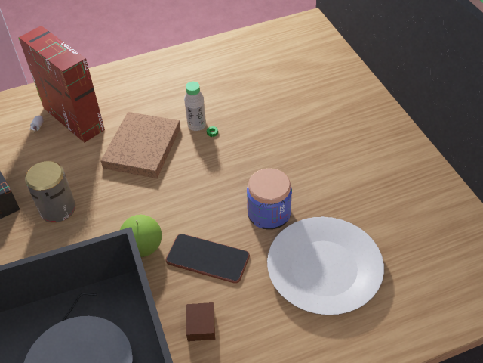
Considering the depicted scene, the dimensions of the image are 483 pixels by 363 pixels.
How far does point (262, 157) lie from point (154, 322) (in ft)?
1.661

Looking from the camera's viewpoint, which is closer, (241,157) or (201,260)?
(201,260)

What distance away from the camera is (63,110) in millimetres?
1401

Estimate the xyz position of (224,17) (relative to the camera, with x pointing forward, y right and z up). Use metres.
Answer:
(2.927, -0.078, 0.754)

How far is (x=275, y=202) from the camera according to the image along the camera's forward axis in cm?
118.8

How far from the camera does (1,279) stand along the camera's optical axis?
108.1 centimetres

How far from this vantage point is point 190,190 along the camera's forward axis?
1324 mm

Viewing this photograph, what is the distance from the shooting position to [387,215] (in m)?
1.266

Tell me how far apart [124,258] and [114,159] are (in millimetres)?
278

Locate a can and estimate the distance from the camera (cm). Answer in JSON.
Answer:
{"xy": [50, 191], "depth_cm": 120.6}

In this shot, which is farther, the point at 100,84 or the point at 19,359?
the point at 100,84

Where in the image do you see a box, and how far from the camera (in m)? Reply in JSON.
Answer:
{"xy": [141, 144], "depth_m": 1.379}

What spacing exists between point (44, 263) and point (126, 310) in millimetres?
167

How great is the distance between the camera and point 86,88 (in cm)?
133.9

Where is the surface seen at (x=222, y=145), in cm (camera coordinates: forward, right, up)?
(140.6, -4.3, 7.9)

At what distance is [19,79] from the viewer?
2328 millimetres

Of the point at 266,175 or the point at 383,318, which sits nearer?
the point at 383,318

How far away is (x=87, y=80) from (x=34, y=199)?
0.277 metres

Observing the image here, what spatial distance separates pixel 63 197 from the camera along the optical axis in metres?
1.239
